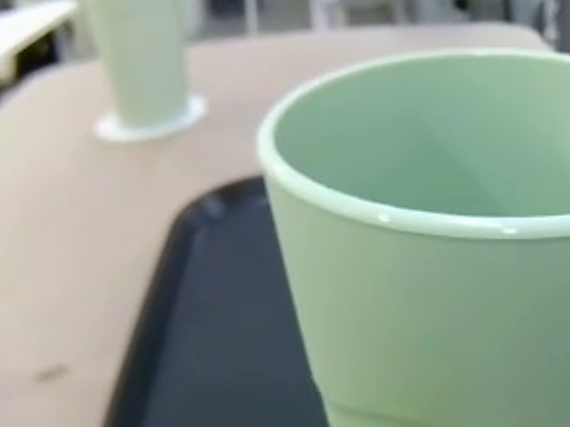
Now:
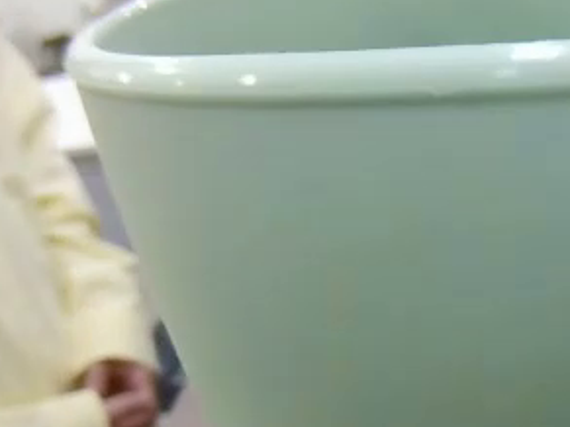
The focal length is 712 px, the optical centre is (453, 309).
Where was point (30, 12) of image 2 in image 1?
out of view
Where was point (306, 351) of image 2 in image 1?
out of view
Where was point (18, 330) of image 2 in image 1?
out of view
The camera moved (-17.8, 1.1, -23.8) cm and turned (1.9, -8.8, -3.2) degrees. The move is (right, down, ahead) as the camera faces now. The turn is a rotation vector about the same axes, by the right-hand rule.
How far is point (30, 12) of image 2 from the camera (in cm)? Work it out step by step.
Same point in image 1: out of view, so can't triangulate
Estimated depth: about 370.0 cm
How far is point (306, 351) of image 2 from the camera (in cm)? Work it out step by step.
Same point in image 1: out of view, so can't triangulate
Estimated depth: about 6.5 cm
